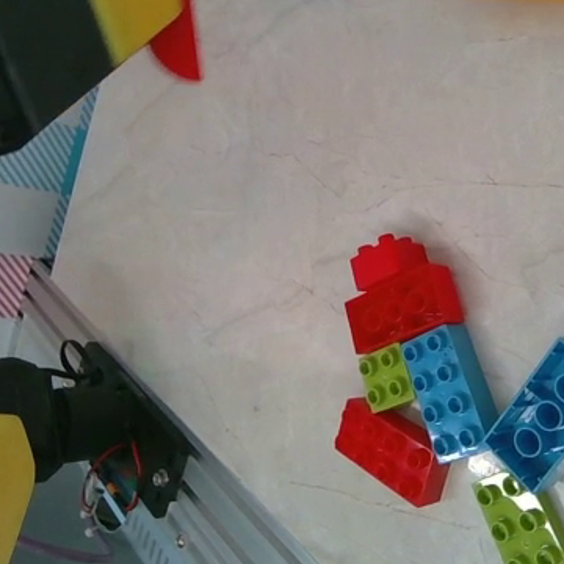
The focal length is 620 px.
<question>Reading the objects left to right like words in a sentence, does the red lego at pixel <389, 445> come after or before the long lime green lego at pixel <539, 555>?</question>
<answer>Before.</answer>
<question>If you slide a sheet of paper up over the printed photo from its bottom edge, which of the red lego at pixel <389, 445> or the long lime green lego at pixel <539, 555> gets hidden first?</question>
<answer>The long lime green lego.</answer>
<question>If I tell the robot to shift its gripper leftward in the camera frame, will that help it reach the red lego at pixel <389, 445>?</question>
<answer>No.</answer>
